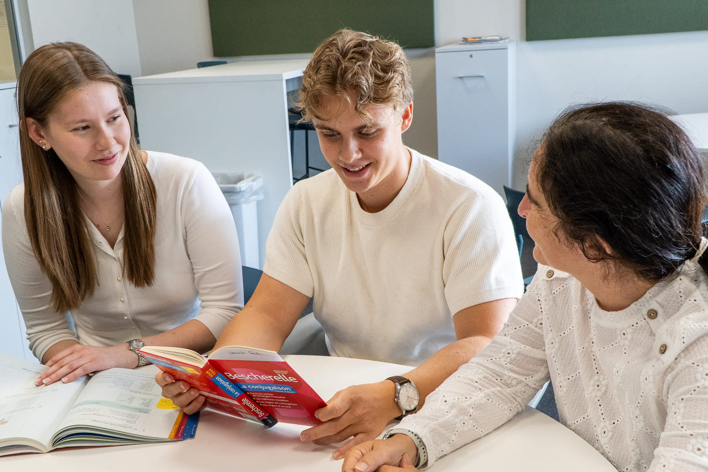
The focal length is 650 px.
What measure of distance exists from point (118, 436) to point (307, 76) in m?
0.80

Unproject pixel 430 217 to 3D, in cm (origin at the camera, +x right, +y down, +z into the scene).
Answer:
(17, -4, 148)

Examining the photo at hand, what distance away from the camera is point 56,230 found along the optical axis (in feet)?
5.37

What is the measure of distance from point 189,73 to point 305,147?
1.57m

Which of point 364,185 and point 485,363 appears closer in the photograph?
point 485,363

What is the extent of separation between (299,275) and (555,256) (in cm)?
72

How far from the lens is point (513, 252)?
147 cm

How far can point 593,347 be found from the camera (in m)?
1.06

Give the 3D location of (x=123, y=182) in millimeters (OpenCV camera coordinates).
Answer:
(-598, -139, 1699)

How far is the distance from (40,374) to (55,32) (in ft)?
12.1

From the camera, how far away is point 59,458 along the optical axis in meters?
1.11

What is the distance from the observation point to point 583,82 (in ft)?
14.8

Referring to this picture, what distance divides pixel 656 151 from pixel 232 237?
117 cm

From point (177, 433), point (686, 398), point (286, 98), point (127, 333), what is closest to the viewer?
point (686, 398)

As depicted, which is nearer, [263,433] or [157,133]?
[263,433]

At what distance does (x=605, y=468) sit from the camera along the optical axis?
3.24 ft

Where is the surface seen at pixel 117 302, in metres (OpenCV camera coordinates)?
(-0.63, 0.18, 1.73)

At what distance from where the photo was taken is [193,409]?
122 centimetres

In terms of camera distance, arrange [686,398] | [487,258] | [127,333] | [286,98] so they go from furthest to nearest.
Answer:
[286,98] > [127,333] > [487,258] > [686,398]

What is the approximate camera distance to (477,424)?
109 centimetres

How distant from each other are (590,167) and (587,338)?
323 millimetres

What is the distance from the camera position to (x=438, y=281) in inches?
58.1

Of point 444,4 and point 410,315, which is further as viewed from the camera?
point 444,4
